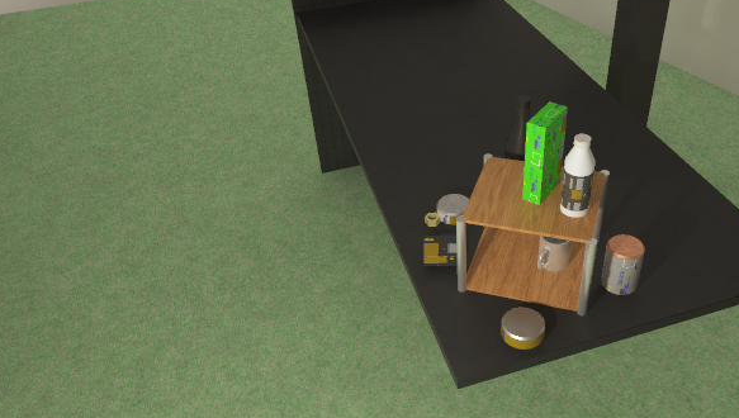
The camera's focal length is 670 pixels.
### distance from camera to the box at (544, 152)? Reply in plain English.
It's 1.23 metres away.

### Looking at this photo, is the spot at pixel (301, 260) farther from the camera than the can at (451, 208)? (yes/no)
Yes.

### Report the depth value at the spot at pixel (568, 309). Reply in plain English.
Its depth is about 1.34 metres.

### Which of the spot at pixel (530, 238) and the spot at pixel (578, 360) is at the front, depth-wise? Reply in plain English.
The spot at pixel (530, 238) is the nearer one.

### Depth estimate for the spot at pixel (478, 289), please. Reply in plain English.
1.40 metres.

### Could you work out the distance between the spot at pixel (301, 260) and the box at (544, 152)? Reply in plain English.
About 1.63 metres apart.

